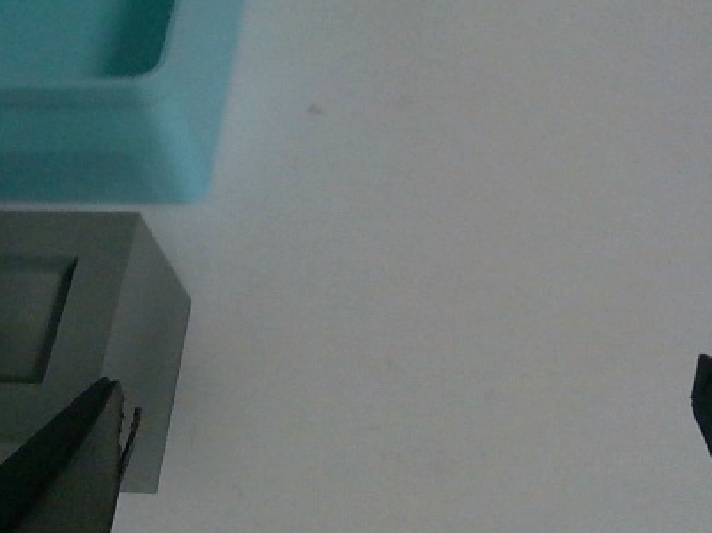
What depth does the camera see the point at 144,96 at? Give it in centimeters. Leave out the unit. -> 28.0
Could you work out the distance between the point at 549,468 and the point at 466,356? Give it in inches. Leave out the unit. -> 2.3
